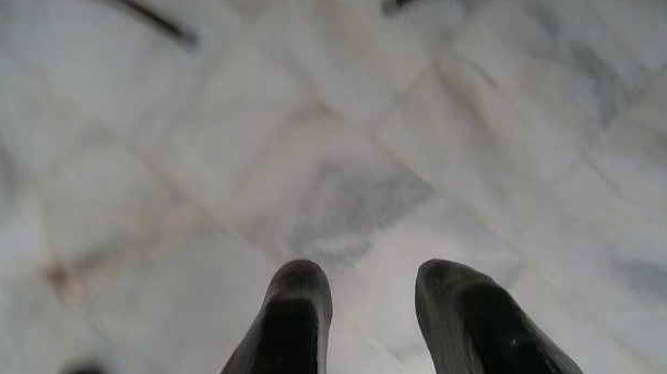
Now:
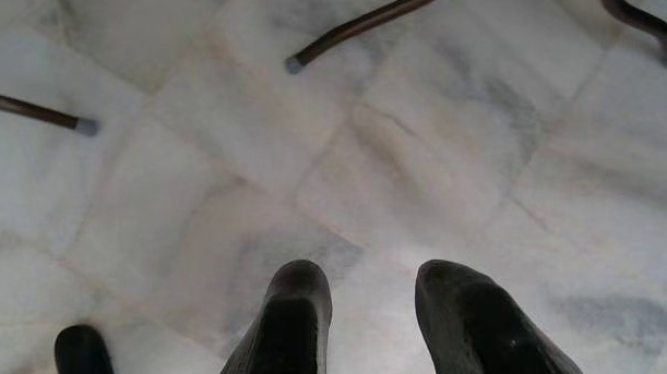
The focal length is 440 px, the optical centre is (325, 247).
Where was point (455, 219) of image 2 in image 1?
[528, 172]
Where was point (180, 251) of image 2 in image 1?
[259, 165]
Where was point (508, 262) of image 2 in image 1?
[575, 220]
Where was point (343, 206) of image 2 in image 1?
[420, 145]
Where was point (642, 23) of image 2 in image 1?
out of view
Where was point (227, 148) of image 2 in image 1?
[316, 76]
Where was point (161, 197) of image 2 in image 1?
[247, 113]
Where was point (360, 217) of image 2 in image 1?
[436, 157]
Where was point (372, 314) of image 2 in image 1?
[437, 250]
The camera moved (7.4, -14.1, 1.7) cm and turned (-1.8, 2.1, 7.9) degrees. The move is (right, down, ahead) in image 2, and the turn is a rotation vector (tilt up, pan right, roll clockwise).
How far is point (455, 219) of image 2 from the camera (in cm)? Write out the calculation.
In image 1: (528, 172)
Lens distortion: small
With the camera's turn undone = (528, 172) rotated by (1.8, -2.1, -7.9) degrees = (497, 133)
Disparity in y = 133 - 219 = -86 px
Pixels from centre = 133 - 247 = -114 px
Depth = (focal length * move down - pixels from centre * move ahead) / disparity = (440 * (-14.1) - (-114) * 1.7) / (-86) = (-6204 - (-193.8)) / (-86) = -6010.2 / (-86) = 69.9 cm
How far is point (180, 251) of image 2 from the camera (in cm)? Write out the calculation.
In image 1: (259, 165)
Lens distortion: small
With the camera's turn undone = (259, 165) rotated by (1.8, -2.1, -7.9) degrees = (230, 161)
Disparity in y = 161 - 251 = -90 px
Pixels from centre = 161 - 247 = -86 px
Depth = (focal length * move down - pixels from centre * move ahead) / disparity = (440 * (-14.1) - (-86) * 1.7) / (-90) = (-6204 - (-146.2)) / (-90) = -6057.8 / (-90) = 67.3 cm
